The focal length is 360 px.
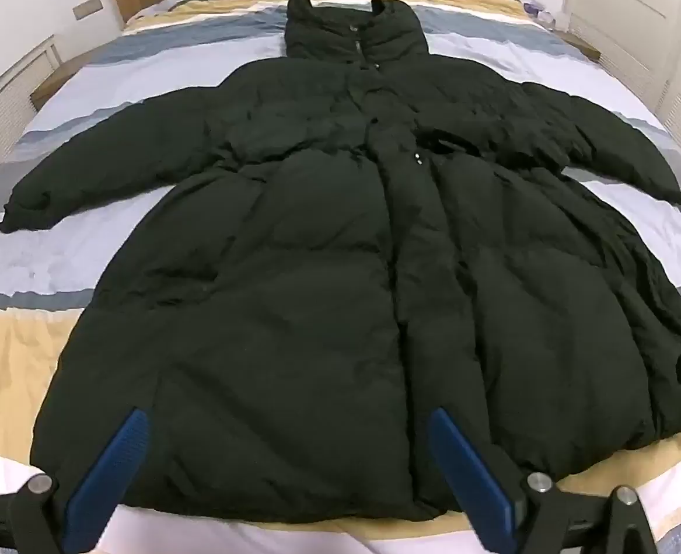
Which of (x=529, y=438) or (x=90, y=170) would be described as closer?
(x=529, y=438)

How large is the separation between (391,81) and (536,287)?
1.355 ft

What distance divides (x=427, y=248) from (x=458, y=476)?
0.190 meters

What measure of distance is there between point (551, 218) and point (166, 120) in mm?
483

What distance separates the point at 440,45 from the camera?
68.1 centimetres

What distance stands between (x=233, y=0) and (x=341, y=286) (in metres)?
1.335

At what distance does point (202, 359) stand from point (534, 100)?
0.575 meters

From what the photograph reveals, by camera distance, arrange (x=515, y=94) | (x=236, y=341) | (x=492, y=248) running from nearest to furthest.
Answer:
(x=236, y=341)
(x=492, y=248)
(x=515, y=94)

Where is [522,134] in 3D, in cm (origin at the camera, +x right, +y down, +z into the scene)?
(21.1, -16.3, 34.7)

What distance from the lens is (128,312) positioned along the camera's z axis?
25.0 cm

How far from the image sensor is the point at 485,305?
22.8 cm

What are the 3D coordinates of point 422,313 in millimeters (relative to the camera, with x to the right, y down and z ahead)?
(54, 23, 227)

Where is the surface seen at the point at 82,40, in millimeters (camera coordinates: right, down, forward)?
(-1297, -1333, 1227)

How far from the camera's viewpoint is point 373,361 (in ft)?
0.705

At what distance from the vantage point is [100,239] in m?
0.352

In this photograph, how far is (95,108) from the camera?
0.562 meters

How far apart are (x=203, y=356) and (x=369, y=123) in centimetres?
32.6

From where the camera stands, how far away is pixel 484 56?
0.647 meters

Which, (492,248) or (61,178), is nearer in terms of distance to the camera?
(492,248)

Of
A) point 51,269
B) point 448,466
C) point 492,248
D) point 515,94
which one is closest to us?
point 448,466

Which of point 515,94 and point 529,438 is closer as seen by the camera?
point 529,438

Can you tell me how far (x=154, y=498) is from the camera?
0.555 ft

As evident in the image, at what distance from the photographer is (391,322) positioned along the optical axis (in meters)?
0.233
